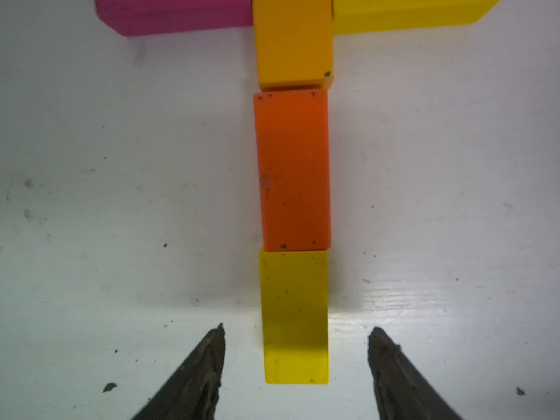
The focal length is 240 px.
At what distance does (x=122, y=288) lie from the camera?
129mm

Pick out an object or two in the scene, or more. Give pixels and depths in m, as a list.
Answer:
- magenta block (172,16): 0.094 m

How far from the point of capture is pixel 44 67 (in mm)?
115

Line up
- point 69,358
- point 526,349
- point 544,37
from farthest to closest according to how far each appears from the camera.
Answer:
point 69,358 → point 526,349 → point 544,37

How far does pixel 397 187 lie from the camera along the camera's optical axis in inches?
4.13

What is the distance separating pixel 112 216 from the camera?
123mm

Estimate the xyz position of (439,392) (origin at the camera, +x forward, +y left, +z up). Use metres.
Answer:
(0.119, -0.084, -0.090)

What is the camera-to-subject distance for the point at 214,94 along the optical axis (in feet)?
0.354

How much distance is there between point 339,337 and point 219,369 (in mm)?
60

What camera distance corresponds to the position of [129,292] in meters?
0.129

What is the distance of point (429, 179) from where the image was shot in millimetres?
102

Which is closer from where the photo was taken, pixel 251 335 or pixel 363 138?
pixel 363 138

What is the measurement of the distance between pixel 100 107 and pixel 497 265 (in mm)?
199

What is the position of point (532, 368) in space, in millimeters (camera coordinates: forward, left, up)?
(111, -128, -75)

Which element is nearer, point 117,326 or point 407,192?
point 407,192

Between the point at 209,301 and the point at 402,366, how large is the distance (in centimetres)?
9.2

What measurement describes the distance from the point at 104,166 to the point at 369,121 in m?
0.126

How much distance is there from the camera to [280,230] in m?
0.100
